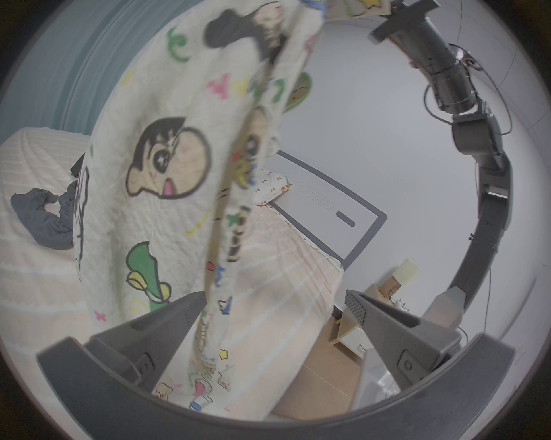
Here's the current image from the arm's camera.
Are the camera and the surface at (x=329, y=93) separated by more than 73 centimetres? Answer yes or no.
Yes.
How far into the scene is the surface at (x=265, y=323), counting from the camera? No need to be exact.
Approximately 31 centimetres.
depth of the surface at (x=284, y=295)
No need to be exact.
Approximately 43 centimetres.
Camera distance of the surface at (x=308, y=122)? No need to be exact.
Approximately 115 centimetres.
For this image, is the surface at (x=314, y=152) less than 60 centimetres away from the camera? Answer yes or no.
No.
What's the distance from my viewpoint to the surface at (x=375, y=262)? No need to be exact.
Approximately 89 centimetres.
